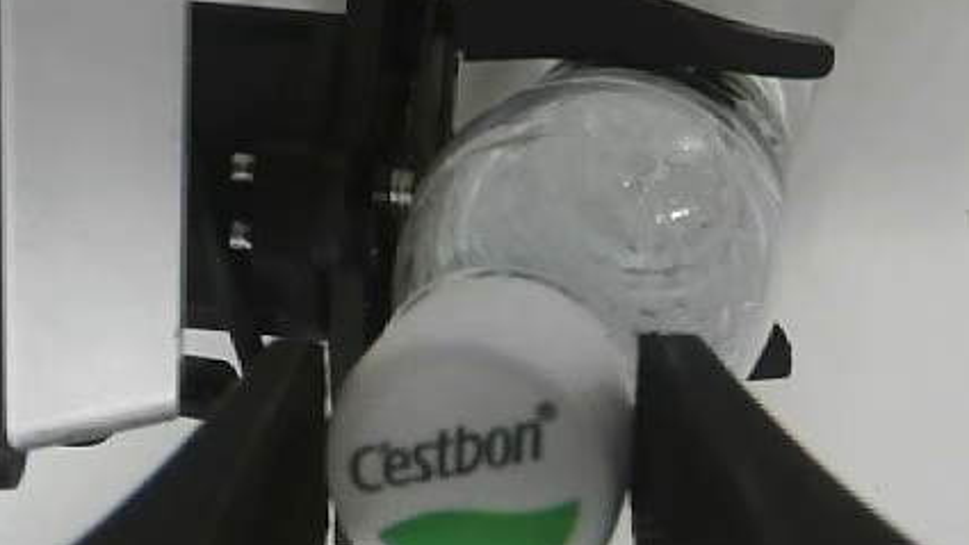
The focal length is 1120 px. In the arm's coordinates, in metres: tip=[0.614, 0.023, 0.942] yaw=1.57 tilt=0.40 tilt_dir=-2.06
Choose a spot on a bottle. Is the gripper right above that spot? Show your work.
Bottle: pixel (598, 215)
Going straight down, the gripper lands at: (485, 420)
Error right in the picture ≈ 0.001 m
Error up in the picture ≈ 0.012 m
Picture right, in the arm's axes = (cos(yaw), sin(yaw)) = (cos(1.57), sin(1.57)) = (0.001, 1.000)
Picture up, in the arm's axes = (-sin(yaw), cos(yaw)) = (-1.000, 0.001)
Move = error right * picture right + error up * picture up = 0.001 * (0.001, 1.000) + 0.012 * (-1.000, 0.001) = (-0.012, 0.001) m
Goal = tip + move = (0.614, 0.023) + (-0.012, 0.001) = (0.602, 0.024) m
Length of the move = sqrt((-0.012)^2 + 0.001^2) = 0.012 m
Lined up (within 0.02 m)? 0.012 < 0.02, so yes
